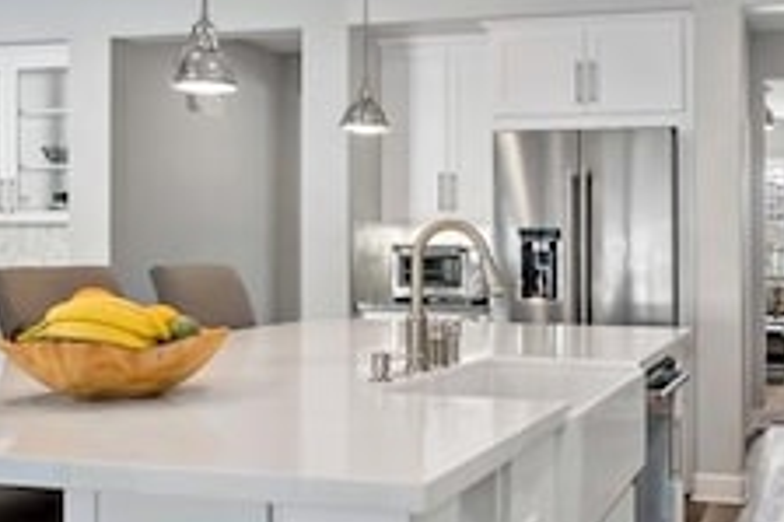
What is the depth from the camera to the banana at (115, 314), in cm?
186.9
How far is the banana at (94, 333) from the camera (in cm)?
181.9
